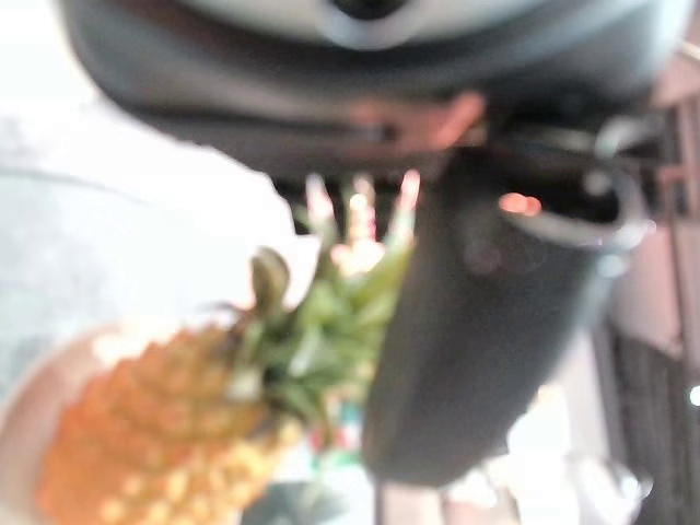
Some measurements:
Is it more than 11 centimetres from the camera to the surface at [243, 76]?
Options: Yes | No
No
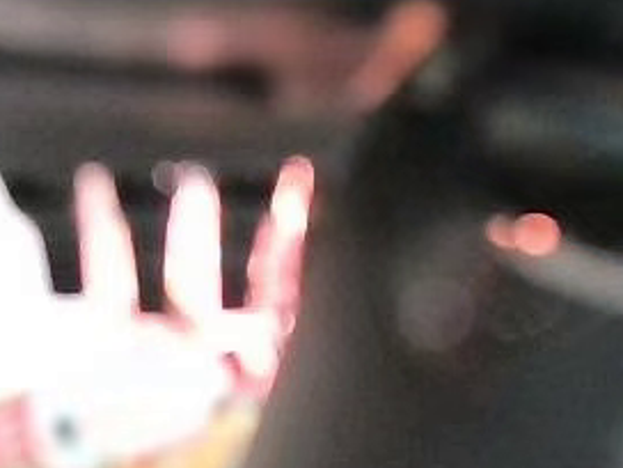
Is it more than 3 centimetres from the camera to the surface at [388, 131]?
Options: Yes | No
Yes
